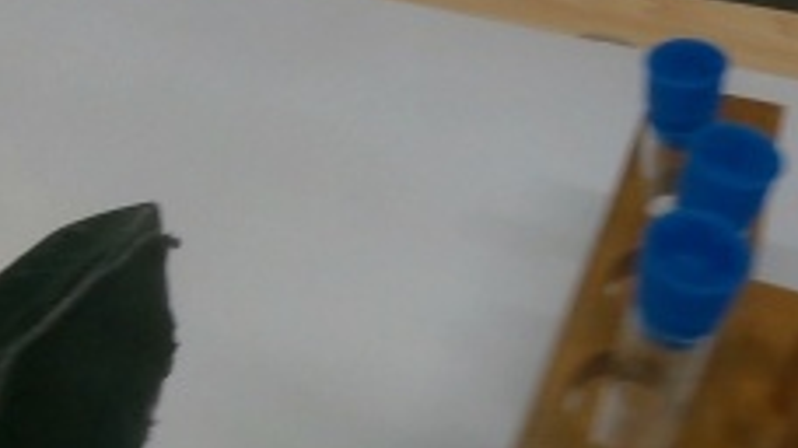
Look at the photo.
Give me the range from the camera to the blue cap @ (691, 260). Roughly is fine. about 12 cm
How much length does the blue cap @ (691, 260) have? Roughly is fine. about 2 cm
